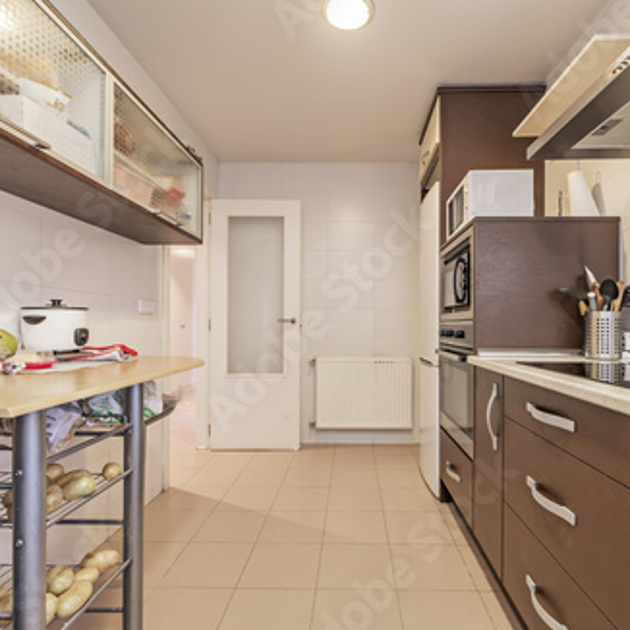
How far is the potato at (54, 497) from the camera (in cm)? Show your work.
Edges: (53, 484), (53, 512)
Physical span ~ 6.8 cm
Span in pixels = 512 - 484 = 28 px
Focal length ~ 420 px
Depth = focal length * physical span / span in pixels = 420 * 6.8 / 28 = 102.0 cm
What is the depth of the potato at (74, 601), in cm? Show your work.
Edges: (56, 614), (91, 582)
Physical span ~ 11.7 cm
Span in pixels = sqrt((91 - 56)**2 + (614 - 582)**2) = 47 px
Depth = focal length * physical span / span in pixels = 420 * 11.7 / 47 = 104.6 cm
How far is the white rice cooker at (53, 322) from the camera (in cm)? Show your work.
Edges: (18, 327), (88, 327)
Physical span ~ 22.7 cm
Span in pixels = 88 - 18 = 70 px
Depth = focal length * physical span / span in pixels = 420 * 22.7 / 70 = 136.2 cm
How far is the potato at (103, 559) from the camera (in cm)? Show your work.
Edges: (80, 562), (121, 561)
Physical span ~ 11.6 cm
Span in pixels = sqrt((121 - 80)**2 + (562 - 561)**2) = 41 px
Depth = focal length * physical span / span in pixels = 420 * 11.6 / 41 = 118.8 cm
